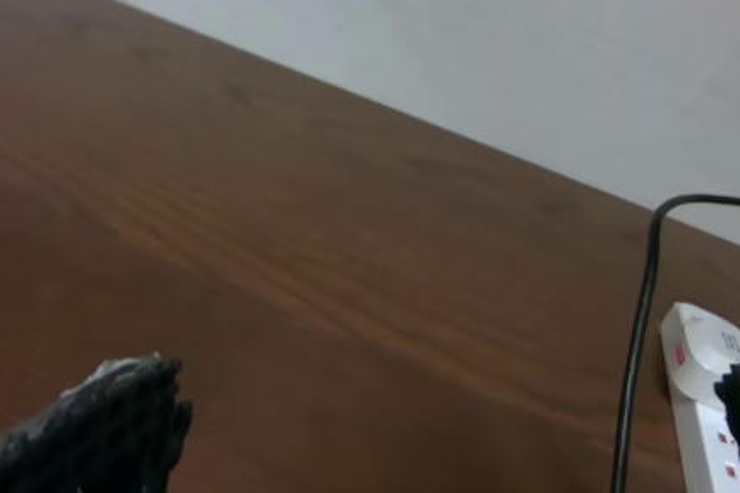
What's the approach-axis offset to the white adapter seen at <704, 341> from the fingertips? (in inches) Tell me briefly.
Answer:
The white adapter seen at <704, 341>: 7.8 inches.
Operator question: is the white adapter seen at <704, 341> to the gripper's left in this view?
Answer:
No.
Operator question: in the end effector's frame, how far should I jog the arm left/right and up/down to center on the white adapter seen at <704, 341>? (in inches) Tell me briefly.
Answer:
Shift 6.2 inches to the right and 5.7 inches down.
